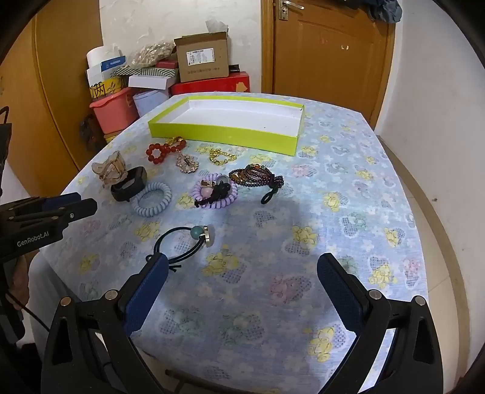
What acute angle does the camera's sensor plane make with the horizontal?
Roughly 42 degrees.
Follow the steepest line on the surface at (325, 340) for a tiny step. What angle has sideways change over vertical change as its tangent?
Roughly 90 degrees.
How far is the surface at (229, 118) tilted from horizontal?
Roughly 0 degrees.
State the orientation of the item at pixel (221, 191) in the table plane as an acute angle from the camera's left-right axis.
Roughly 44 degrees.
